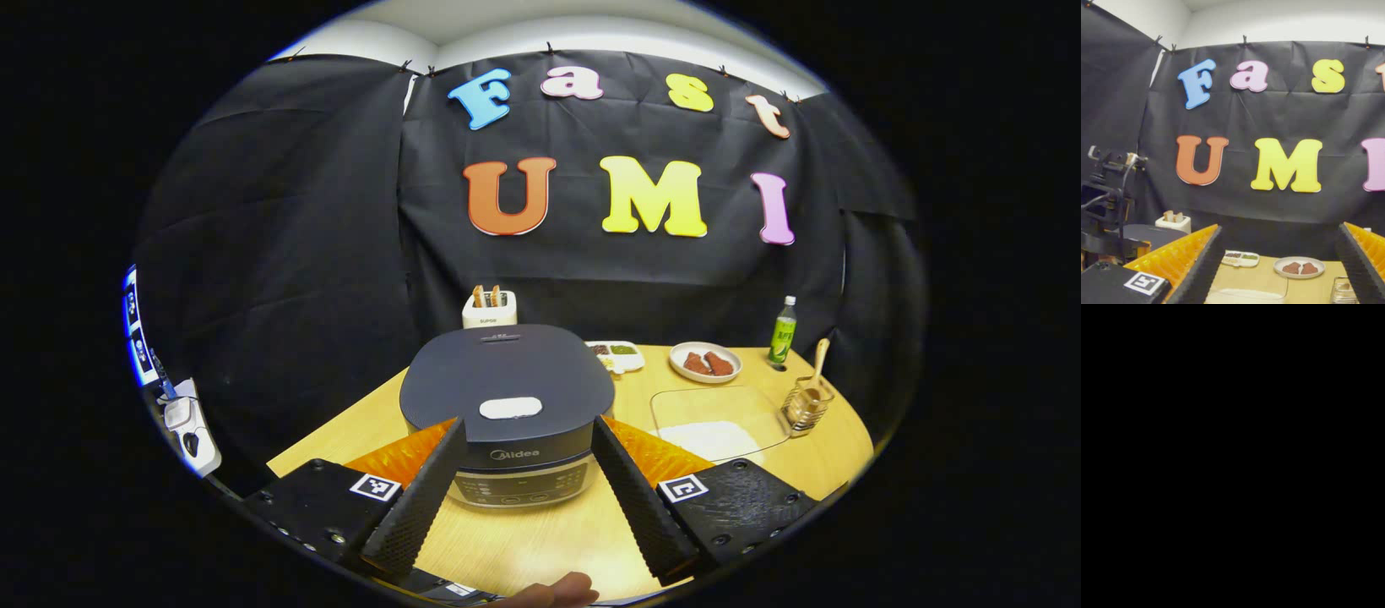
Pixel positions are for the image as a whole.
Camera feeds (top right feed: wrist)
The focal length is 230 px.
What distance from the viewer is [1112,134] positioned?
3.788ft

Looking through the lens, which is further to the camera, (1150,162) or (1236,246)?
(1150,162)

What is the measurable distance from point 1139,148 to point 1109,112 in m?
0.329

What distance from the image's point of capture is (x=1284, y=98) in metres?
1.241

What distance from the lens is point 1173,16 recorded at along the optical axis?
2.283m

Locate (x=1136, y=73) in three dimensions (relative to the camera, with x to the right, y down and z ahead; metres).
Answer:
(-0.633, -0.530, 1.228)

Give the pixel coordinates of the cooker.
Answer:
[1150, 231]

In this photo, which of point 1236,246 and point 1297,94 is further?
point 1297,94

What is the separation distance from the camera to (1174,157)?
1.310 metres

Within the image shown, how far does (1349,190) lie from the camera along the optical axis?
0.973 m

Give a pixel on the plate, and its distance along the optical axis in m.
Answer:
(1299, 266), 0.764 m

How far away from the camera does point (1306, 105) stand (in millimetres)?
1192

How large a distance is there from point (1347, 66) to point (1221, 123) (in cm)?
90.5

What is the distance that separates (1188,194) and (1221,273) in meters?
0.586

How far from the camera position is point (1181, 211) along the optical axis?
1210mm

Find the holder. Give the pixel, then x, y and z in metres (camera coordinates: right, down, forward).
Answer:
[1344, 294], at (0.257, 0.430, 0.410)

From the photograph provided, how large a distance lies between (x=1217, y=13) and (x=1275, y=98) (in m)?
2.085

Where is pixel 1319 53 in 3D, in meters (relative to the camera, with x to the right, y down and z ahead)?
(0.547, -0.744, 1.263)

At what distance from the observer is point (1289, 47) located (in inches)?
52.26

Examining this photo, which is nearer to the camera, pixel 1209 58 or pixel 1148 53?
pixel 1148 53
